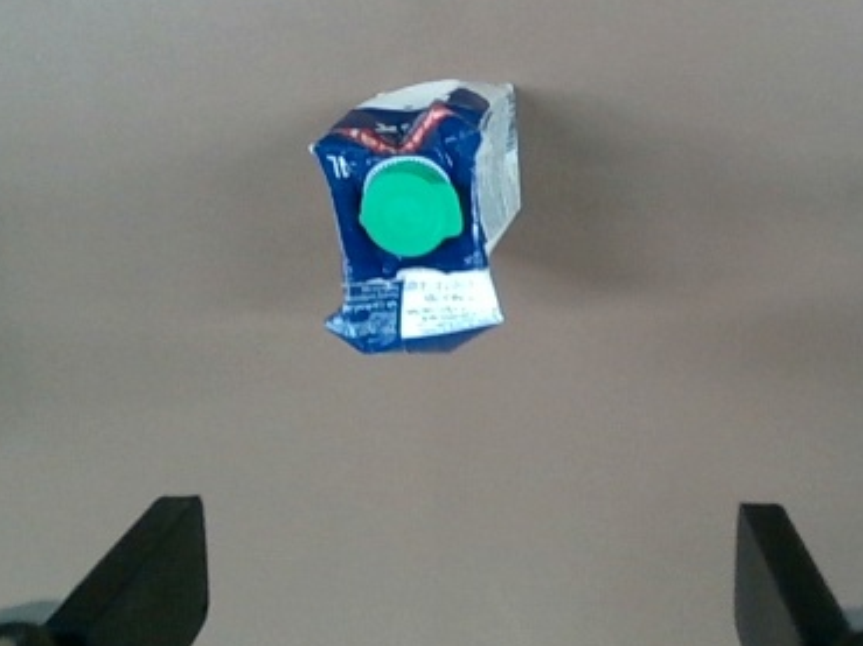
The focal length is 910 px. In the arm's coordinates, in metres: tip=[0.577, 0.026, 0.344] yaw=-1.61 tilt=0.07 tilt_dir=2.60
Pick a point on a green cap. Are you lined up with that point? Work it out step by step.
Green cap: pixel (411, 206)
Spot straight below the gripper: (533, 197)
Error right in the picture ≈ -0.034 m
Error up in the picture ≈ 0.033 m
Picture right, in the arm's axes = (cos(yaw), sin(yaw)) = (cos(-1.61), sin(-1.61)) = (-0.039, -0.999)
Picture up, in the arm's axes = (-sin(yaw), cos(yaw)) = (0.999, -0.039)
Move = error right * picture right + error up * picture up = -0.034 * (-0.039, -0.999) + 0.033 * (0.999, -0.039) = (0.034, 0.033) m
Goal = tip + move = (0.577, 0.026) + (0.034, 0.033) = (0.611, 0.059) m
Distance to move = sqrt(0.034^2 + 0.033^2) = 0.047 m
Lined up (within 0.02 m)? 0.047 >= 0.02, so no
